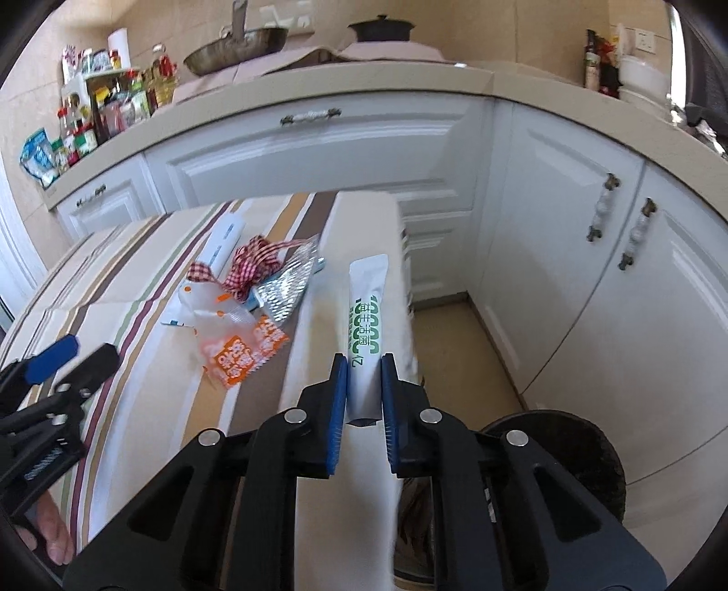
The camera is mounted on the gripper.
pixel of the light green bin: No light green bin in view.
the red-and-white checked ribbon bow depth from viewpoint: 18.4 centimeters.
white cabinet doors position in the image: column 568, row 254
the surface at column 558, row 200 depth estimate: 40.5 centimeters.
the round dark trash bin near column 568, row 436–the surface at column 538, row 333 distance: 32.2 centimeters.
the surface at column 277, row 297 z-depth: 18.0 centimeters.
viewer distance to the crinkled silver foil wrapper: 18.6 centimeters.
